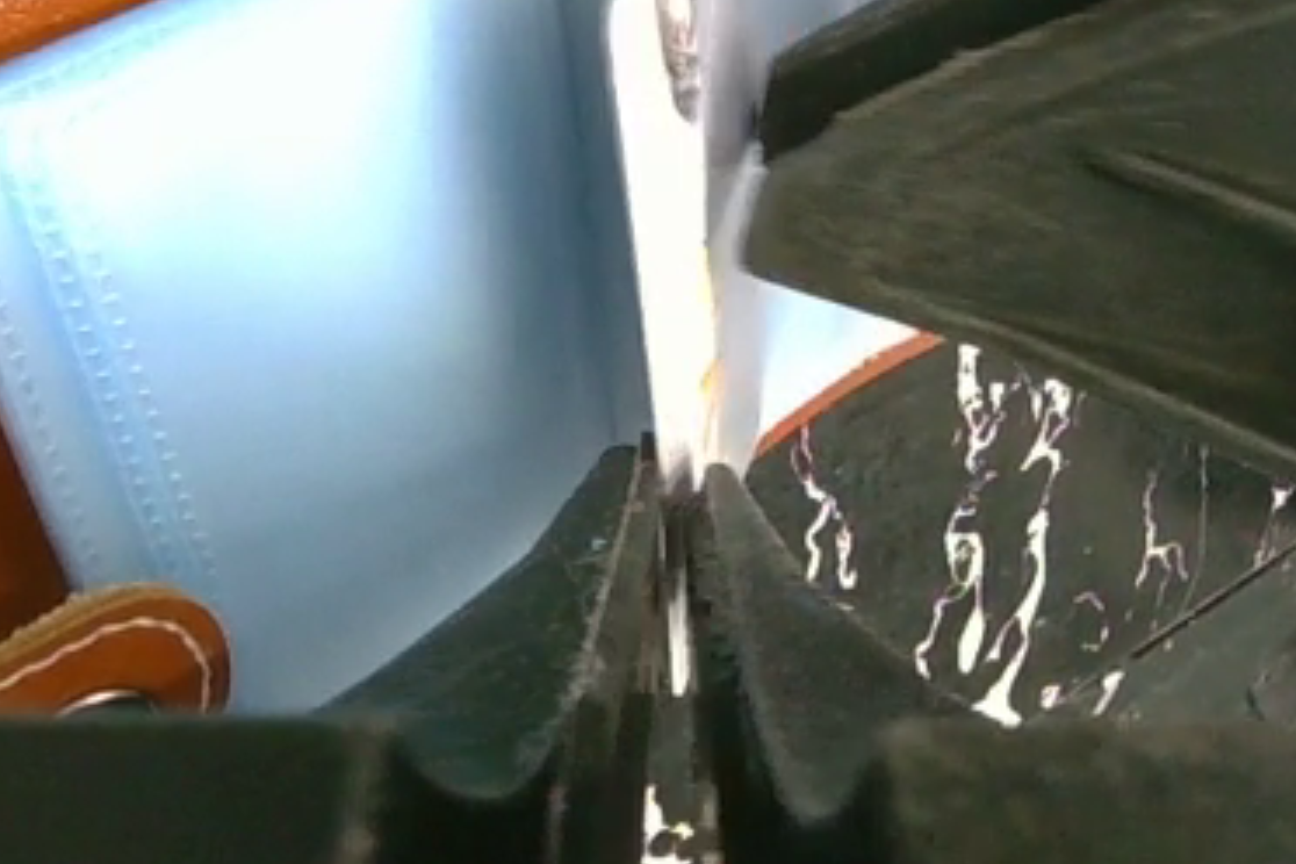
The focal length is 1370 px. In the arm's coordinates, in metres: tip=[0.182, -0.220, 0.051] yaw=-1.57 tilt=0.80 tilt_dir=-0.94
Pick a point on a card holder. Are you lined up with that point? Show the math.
Card holder: at (280, 252)
Going straight down, the gripper lands at: (489, 365)
Offset right in the image ≈ -0.041 m
Offset up in the image ≈ 0.040 m
Image right, in the arm's axes = (cos(yaw), sin(yaw)) = (cos(-1.57), sin(-1.57)) = (0.001, -1.000)
Image up, in the arm's axes = (-sin(yaw), cos(yaw)) = (1.000, 0.001)
Move = offset right * image right + offset up * image up = -0.041 * (0.001, -1.000) + 0.040 * (1.000, 0.001) = (0.040, 0.041) m
Target = tip + move = (0.182, -0.220) + (0.040, 0.041) = (0.222, -0.179) m
Distance to move = sqrt(0.040^2 + 0.041^2) = 0.057 m
Lined up (within 0.02 m)? 0.057 >= 0.02, so no
